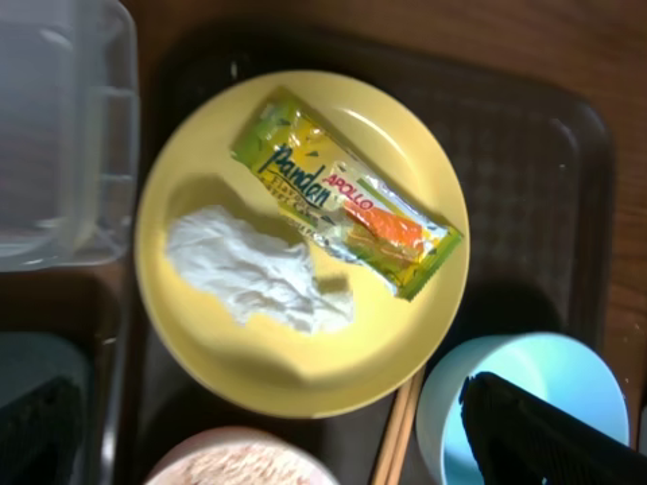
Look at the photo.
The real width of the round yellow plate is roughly 18.5 centimetres.
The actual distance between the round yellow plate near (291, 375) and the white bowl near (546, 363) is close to 15.9 centimetres.
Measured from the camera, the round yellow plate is 25.0 centimetres away.
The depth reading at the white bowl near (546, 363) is 26.8 centimetres.
